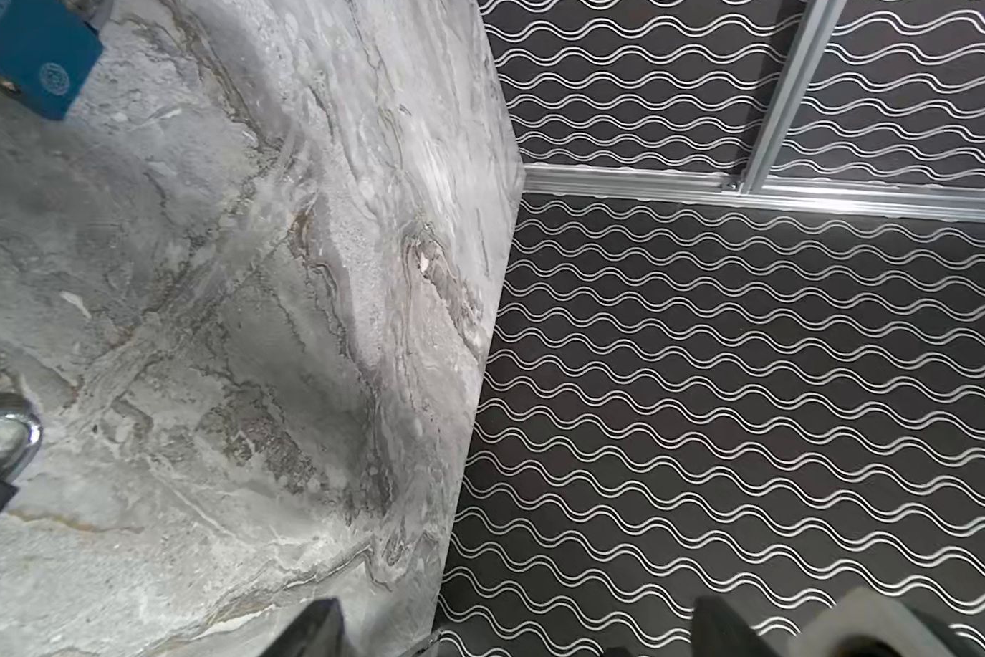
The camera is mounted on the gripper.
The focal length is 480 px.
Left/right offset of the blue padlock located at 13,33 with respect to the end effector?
Probably 17.1 cm to the left.

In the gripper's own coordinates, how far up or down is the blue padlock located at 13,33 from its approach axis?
Move the gripper 9.4 cm up.

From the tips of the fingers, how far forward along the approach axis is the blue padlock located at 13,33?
I'd say 12.7 cm.

